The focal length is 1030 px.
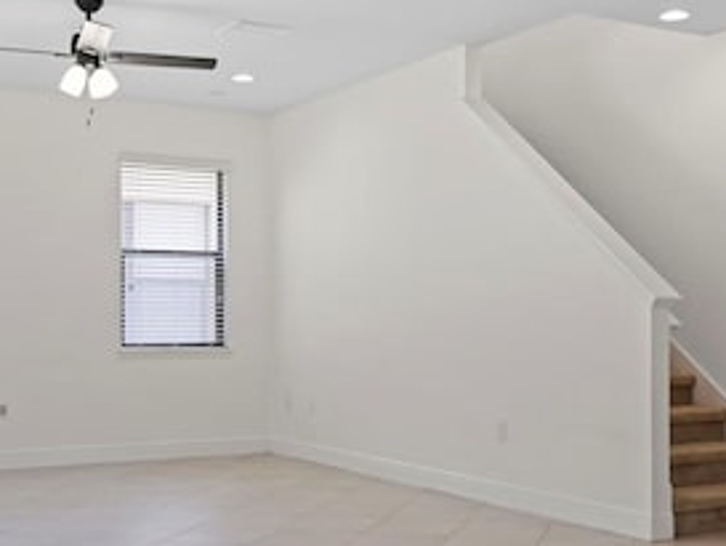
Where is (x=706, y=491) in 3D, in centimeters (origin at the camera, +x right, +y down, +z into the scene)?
(180, 115, 534)

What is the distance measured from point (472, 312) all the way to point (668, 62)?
2.01m

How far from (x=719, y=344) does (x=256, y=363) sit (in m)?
3.81

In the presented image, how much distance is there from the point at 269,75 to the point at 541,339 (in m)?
2.74

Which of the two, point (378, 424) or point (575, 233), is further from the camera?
point (378, 424)

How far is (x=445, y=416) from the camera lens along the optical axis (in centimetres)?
642

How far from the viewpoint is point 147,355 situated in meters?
8.01

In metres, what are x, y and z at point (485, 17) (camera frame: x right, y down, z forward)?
(0.67, -1.38, 5.68)

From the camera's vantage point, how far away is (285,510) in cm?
583

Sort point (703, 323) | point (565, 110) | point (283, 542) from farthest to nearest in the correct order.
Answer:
point (565, 110)
point (703, 323)
point (283, 542)

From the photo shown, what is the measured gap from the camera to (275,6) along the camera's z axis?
551 centimetres

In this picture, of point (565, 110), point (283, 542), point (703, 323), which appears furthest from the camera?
point (565, 110)

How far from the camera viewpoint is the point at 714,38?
20.1ft

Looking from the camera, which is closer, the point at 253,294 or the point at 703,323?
the point at 703,323

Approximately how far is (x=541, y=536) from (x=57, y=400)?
13.5 feet

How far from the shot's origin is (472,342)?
20.5 feet

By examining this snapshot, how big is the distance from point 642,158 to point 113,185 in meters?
3.94

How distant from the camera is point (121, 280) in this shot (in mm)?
7995

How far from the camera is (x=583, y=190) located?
7.19 metres

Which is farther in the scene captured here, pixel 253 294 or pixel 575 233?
pixel 253 294

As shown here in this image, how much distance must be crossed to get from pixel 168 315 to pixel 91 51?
3254mm

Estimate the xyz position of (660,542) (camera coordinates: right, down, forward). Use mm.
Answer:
(1452, 1311, 4945)

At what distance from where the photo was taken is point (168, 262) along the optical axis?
824 cm
